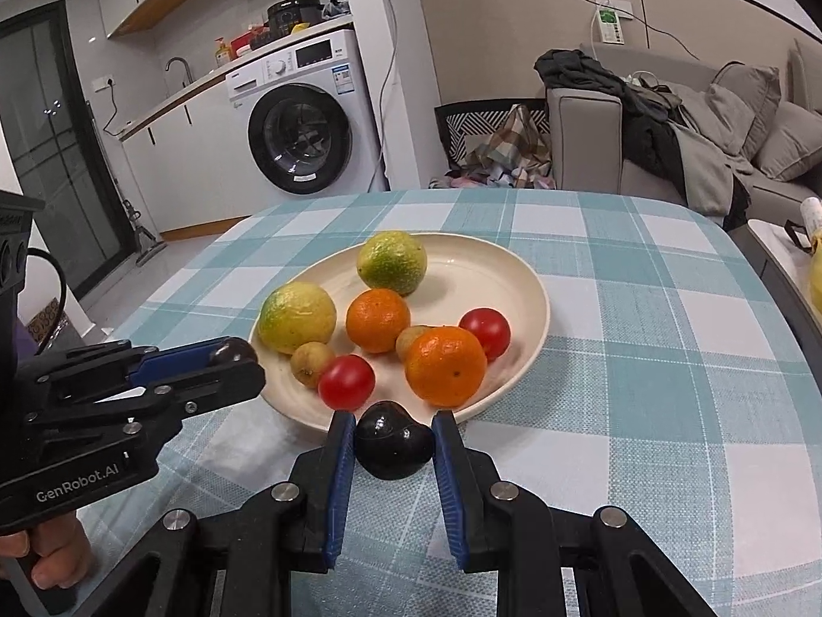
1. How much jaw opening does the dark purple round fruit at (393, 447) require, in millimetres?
About 26 mm.
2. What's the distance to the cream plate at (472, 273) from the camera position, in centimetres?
It's 27.3 cm away.
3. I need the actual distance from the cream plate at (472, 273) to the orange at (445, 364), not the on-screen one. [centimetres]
It's about 12.6 cm.
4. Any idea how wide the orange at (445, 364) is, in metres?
About 0.039 m.
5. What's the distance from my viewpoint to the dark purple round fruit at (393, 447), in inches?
Looks like 4.4 in.
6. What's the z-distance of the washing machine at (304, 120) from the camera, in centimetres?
The washing machine at (304, 120) sits about 134.8 cm away.
